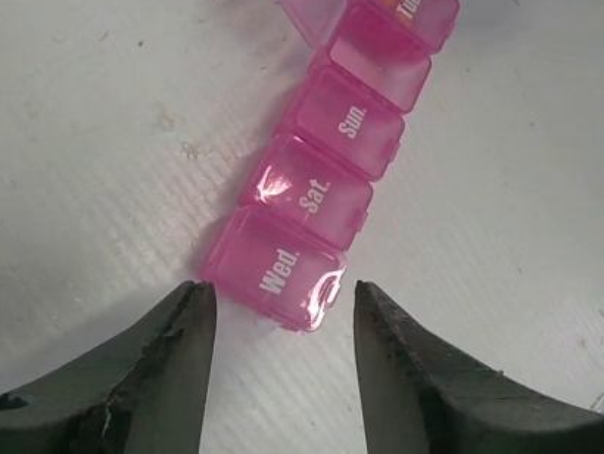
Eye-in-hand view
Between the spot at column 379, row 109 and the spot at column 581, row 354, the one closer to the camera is the spot at column 379, row 109.
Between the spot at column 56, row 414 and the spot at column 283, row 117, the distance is 6.1 in.
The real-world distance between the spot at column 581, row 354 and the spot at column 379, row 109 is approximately 5.8 in.
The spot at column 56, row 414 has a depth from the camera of 2.5 in.
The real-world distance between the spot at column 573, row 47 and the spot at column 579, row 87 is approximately 0.8 in.
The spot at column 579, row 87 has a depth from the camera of 10.9 in.
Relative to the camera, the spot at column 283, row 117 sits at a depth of 8.0 in.
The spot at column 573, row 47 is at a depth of 10.9 in.
